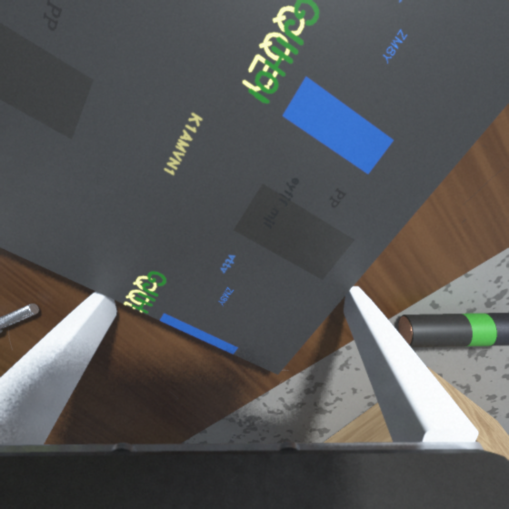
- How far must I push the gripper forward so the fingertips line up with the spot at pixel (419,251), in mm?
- 8 mm
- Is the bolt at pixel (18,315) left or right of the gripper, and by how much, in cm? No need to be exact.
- 9 cm to the left
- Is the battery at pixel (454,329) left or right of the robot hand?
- right
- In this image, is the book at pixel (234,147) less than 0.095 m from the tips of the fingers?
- yes
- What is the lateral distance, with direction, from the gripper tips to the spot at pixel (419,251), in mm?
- 79 mm to the right
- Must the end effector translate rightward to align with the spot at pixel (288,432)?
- yes
